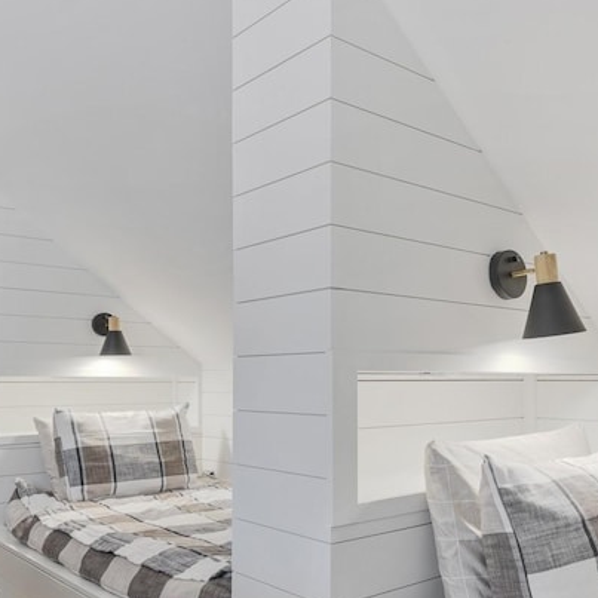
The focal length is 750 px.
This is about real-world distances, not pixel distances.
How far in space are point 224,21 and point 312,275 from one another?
787 millimetres

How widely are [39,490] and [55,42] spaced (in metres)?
1.92

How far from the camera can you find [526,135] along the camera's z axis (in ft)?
5.41

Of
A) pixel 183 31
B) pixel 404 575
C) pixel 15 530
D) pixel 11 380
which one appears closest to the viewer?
pixel 404 575

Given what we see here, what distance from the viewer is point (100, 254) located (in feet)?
10.6

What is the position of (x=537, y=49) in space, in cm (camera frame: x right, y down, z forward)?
(44, -46, 147)

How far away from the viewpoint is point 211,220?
2513mm

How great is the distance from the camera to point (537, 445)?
1762mm

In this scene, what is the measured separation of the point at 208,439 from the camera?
3752 millimetres

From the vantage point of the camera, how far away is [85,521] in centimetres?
261

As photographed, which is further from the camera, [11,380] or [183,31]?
[11,380]

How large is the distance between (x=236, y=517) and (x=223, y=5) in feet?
3.86

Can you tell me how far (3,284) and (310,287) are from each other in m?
2.18

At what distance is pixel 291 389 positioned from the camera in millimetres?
1465

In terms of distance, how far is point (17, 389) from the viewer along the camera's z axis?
3.38 meters

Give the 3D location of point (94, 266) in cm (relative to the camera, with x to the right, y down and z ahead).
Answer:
(-93, -15, 339)

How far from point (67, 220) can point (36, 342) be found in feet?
1.89

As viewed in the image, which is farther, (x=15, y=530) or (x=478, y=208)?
(x=15, y=530)

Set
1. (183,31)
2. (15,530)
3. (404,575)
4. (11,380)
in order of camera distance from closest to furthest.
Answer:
1. (404,575)
2. (183,31)
3. (15,530)
4. (11,380)

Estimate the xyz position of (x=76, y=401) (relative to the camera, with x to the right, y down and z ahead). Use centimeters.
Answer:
(-109, 50, 359)

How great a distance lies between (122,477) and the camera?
10.2ft

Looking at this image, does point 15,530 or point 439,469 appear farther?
point 15,530

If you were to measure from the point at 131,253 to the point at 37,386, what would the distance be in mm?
908
